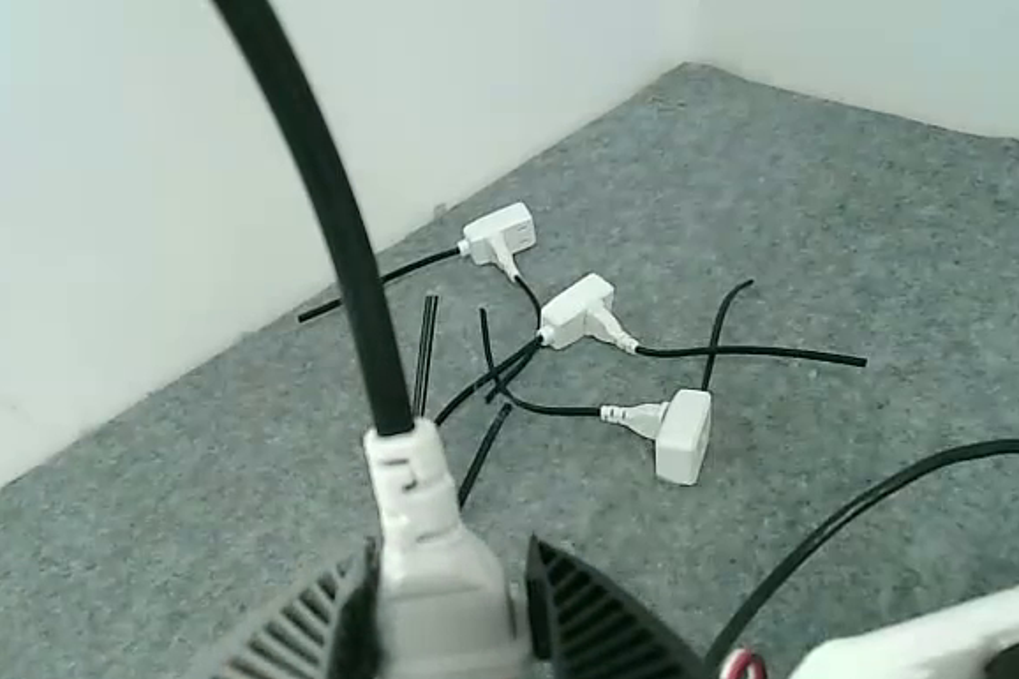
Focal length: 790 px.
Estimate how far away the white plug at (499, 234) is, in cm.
59.2
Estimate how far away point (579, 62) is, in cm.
68.5
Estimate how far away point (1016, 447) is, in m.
0.405
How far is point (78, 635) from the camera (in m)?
0.417
